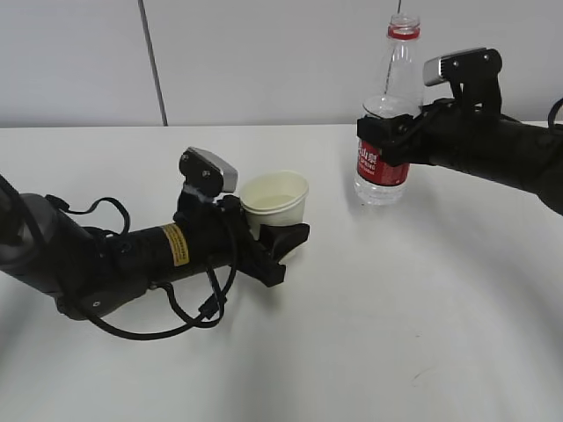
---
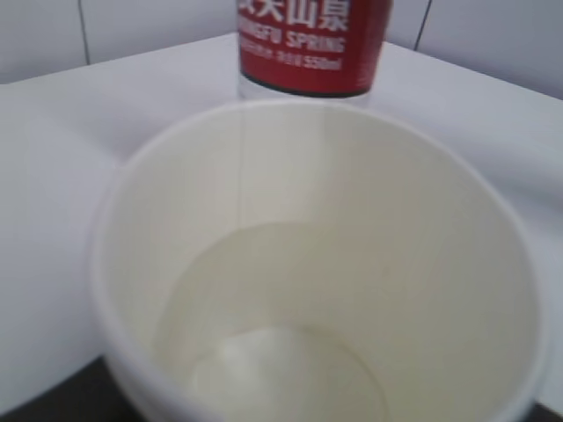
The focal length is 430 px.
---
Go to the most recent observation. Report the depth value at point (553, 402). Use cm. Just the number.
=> 18
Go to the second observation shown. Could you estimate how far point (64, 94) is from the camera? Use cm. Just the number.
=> 34
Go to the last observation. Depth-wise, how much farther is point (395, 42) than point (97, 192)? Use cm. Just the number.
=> 39
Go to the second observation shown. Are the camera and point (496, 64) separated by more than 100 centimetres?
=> no
